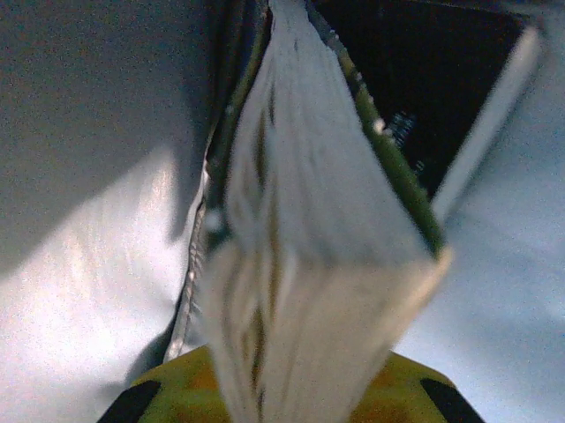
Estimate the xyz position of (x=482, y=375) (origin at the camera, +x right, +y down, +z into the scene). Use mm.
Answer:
(97, 79, 167)

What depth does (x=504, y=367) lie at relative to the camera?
158 millimetres

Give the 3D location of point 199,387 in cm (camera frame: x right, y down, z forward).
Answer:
(-1.5, 3.1, 6.2)

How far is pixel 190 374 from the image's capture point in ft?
0.216

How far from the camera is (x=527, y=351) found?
0.150 m

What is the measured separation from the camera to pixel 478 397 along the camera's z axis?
0.558 feet

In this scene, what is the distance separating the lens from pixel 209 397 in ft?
0.192

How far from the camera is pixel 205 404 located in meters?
0.058

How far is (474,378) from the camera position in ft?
0.561

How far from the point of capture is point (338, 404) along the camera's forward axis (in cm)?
5.8
